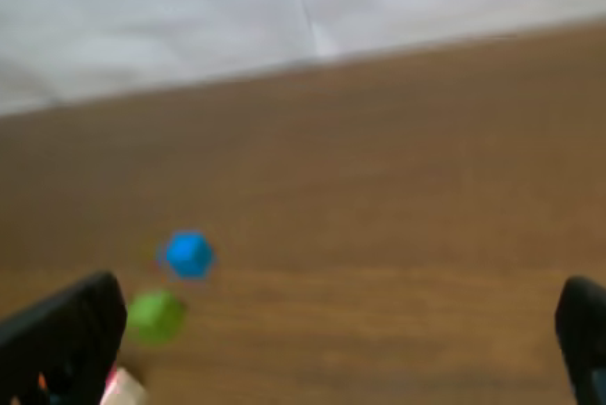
| gripper lateral delta to the blue cube at (185,253) (inches; use signs: + is left) | 5 |
| measured depth of the blue cube at (185,253) (inches) | 15 |
